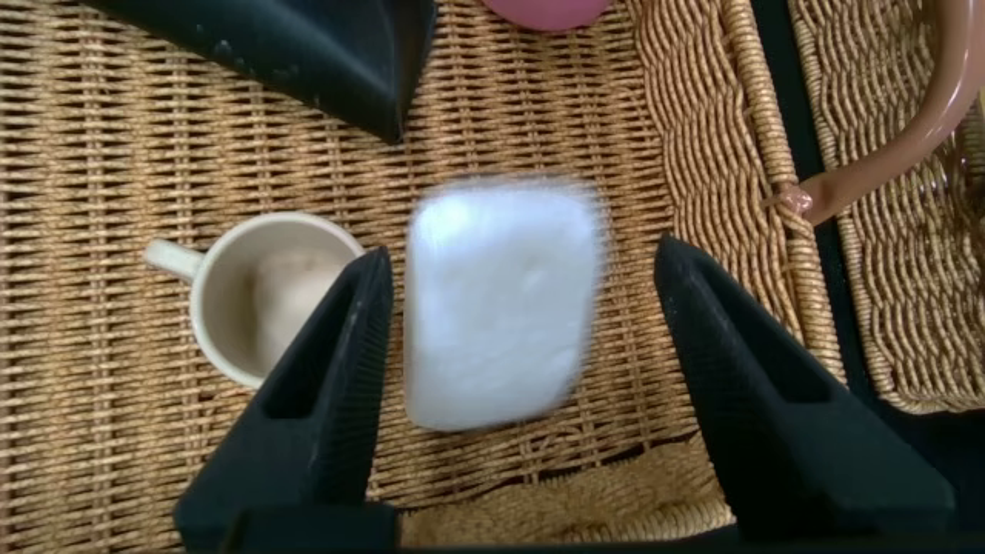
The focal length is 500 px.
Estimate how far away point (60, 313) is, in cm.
16.7
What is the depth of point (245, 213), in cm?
18.9
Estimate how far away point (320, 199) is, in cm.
19.6
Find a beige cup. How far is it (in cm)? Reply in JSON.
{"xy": [262, 277], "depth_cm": 18.0}
